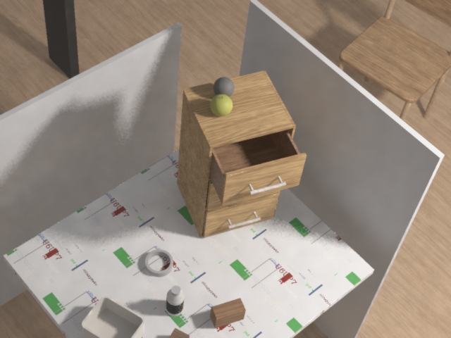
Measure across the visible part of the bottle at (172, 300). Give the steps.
Actual size ≈ 5.6 cm
Opposite edges: (166, 300), (183, 301)
Size in pixels = √((183 − 166)² + (301 − 300)²) = 17 px
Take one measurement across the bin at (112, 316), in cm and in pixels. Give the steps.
Actual size ≈ 17.5 cm
Opposite edges: (86, 316), (142, 316)
Size in pixels = 142 − 86 = 56 px
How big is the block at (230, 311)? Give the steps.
Actual size ≈ 11.5 cm
Opposite edges: (210, 318), (245, 307)
Size in pixels = √((245 − 210)² + (318 − 307)²) = 37 px
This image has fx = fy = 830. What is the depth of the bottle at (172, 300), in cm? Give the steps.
Distance = focal length × actual size ÷ size in pixels = 830 × 5.6 ÷ 17 = 273.4 cm
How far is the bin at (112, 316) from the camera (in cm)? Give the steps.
Distance = focal length × actual size ÷ size in pixels = 830 × 17.5 ÷ 56 = 259.4 cm
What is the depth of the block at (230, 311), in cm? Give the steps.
Distance = focal length × actual size ÷ size in pixels = 830 × 11.5 ÷ 37 = 258.0 cm
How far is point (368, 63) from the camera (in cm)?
397.1
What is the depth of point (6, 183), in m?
2.99
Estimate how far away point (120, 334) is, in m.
2.64
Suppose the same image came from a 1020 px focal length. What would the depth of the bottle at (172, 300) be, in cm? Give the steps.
Distance = focal length × actual size ÷ size in pixels = 1020 × 5.6 ÷ 17 = 336.0 cm
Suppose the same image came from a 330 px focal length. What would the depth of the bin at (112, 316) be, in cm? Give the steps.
Distance = focal length × actual size ÷ size in pixels = 330 × 17.5 ÷ 56 = 103.1 cm
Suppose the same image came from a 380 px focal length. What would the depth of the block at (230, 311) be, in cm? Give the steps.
Distance = focal length × actual size ÷ size in pixels = 380 × 11.5 ÷ 37 = 118.1 cm
